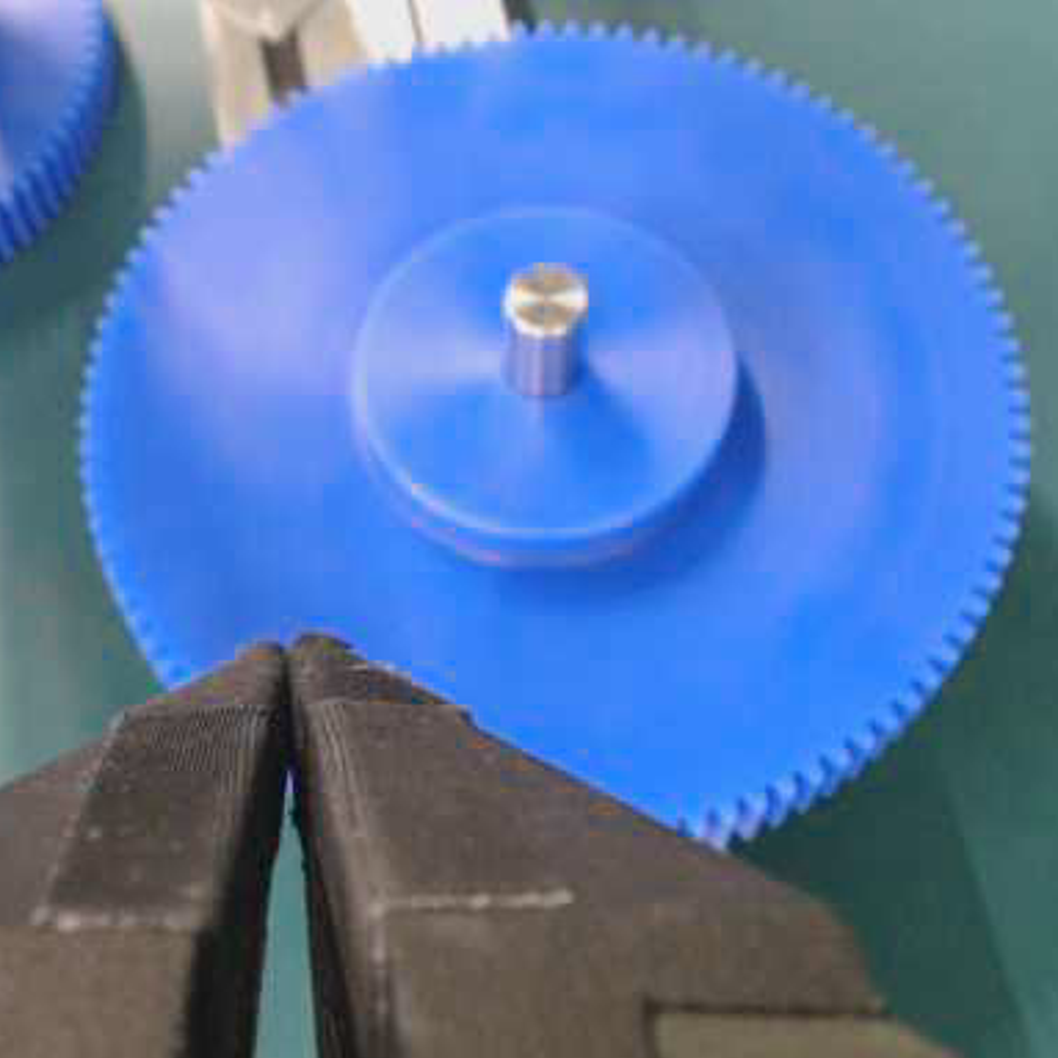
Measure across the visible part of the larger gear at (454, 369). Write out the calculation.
Actual size ≈ 14.9 cm
Edge pixels: (121, 271), (1014, 534)
Size in pixels = √((1014 - 121)² + (534 - 271)²) = 931 px
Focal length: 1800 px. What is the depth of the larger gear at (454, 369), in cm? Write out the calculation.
Depth = focal length × actual size / size in pixels = 1800 × 14.9 / 931 = 28.8 cm
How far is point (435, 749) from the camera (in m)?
0.120
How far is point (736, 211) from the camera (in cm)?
29.8
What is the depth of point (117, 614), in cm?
34.0
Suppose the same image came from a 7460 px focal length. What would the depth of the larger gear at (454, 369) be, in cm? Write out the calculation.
Depth = focal length × actual size / size in pixels = 7460 × 14.9 / 931 = 119.4 cm
